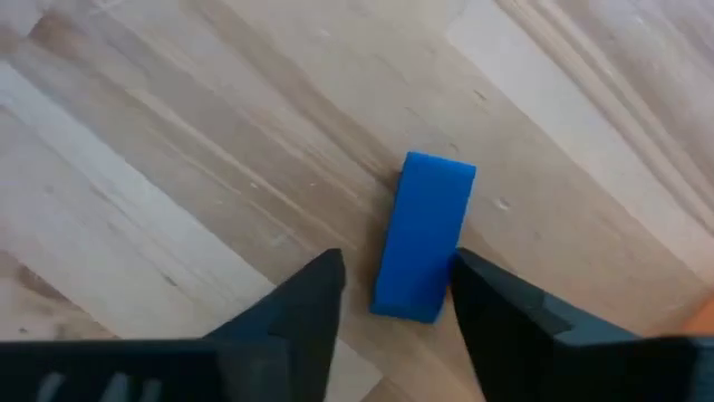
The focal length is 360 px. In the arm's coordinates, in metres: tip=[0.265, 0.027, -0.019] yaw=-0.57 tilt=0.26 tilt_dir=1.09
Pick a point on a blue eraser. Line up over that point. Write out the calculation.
Blue eraser: pixel (426, 225)
Spot straight below the gripper: (398, 263)
Error right in the image ≈ 0.007 m
Error up in the image ≈ 0.014 m
Image right, in the arm's axes = (cos(yaw), sin(yaw)) = (cos(-0.57), sin(-0.57)) = (0.842, -0.540)
Image up, in the arm's axes = (-sin(yaw), cos(yaw)) = (0.540, 0.842)
Move = error right · image right + error up · image up = 0.007 · (0.842, -0.540) + 0.014 · (0.540, 0.842) = (0.013, 0.008) m
Target = tip + move = (0.265, 0.027) + (0.013, 0.008) = (0.278, 0.035) m
Length of the move = √(0.013² + 0.008²) = 0.015 m
Lined up before moving (within 0.02 m)? 0.015 < 0.02, so yes
